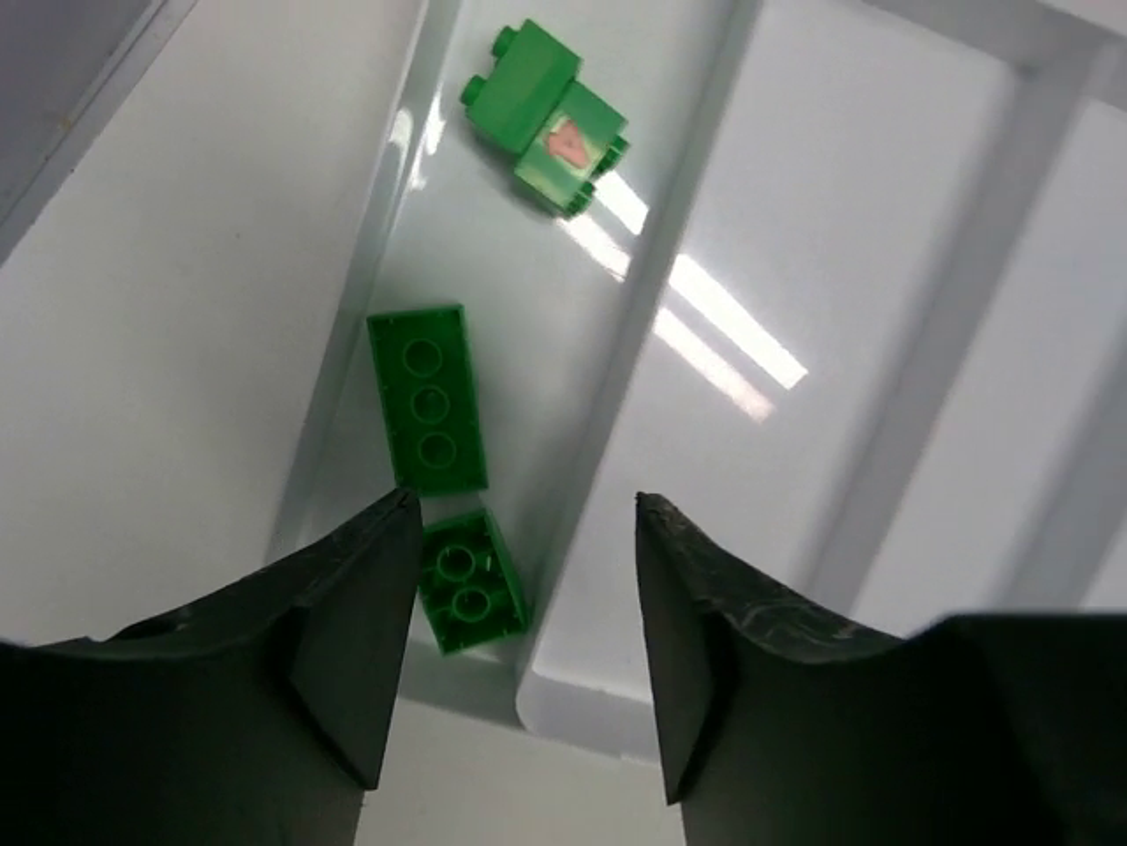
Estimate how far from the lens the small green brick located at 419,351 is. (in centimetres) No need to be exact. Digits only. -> 23
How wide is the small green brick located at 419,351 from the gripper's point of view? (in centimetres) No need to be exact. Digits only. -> 3
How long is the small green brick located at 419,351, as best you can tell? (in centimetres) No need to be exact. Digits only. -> 6
